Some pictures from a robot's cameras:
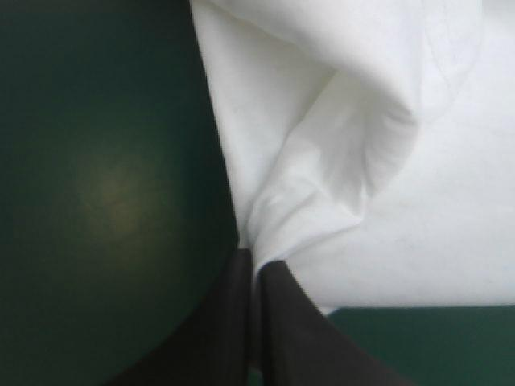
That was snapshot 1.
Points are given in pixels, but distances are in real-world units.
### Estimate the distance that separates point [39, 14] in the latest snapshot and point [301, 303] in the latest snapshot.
About 14.6 centimeters.

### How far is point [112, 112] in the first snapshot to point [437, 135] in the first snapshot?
About 12.4 centimeters.

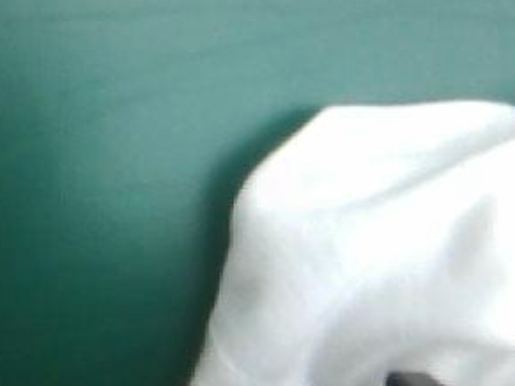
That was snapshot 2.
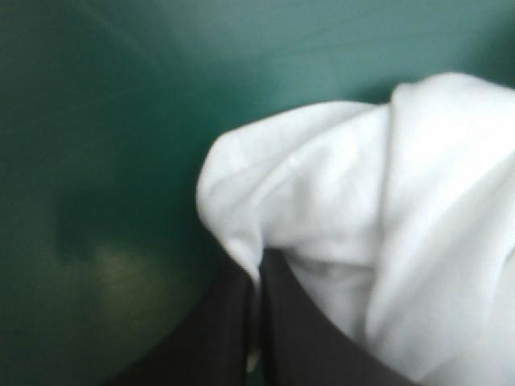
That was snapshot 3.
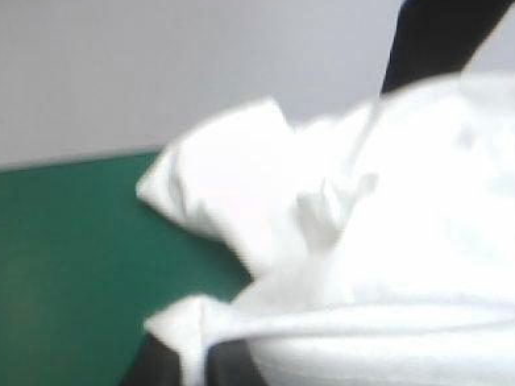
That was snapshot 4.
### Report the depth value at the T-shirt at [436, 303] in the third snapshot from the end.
About 14.5 centimeters.

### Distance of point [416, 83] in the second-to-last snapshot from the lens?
About 11.6 centimeters.

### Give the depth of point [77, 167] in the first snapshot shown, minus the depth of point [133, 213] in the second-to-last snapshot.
4.2 centimeters.

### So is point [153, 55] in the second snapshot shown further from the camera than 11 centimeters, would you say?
Yes.

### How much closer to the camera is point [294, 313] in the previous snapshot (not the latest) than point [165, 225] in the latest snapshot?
33.9 centimeters.

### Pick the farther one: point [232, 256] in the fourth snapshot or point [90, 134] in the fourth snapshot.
Point [90, 134] in the fourth snapshot.

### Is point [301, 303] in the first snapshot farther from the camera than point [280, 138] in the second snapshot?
No.

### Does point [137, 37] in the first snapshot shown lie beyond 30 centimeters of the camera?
No.

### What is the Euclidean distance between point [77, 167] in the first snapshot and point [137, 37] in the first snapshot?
About 5.7 centimeters.

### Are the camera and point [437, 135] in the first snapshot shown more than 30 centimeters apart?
No.

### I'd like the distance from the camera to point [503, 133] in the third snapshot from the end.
About 15.9 centimeters.

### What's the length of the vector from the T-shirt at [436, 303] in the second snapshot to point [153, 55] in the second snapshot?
About 6.2 centimeters.

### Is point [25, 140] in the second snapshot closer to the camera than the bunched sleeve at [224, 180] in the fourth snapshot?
Yes.

